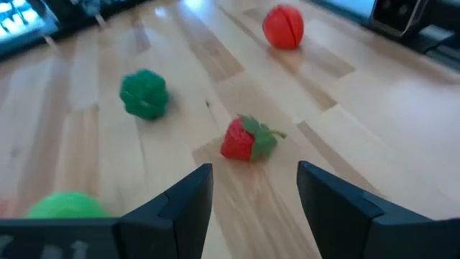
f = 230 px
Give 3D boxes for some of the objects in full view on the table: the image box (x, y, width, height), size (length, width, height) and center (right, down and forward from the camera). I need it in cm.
1. red strawberry: [221, 115, 64, 46]; [4.5, 2.7, 3.0]; [1.6, 0.9, 18.4] cm

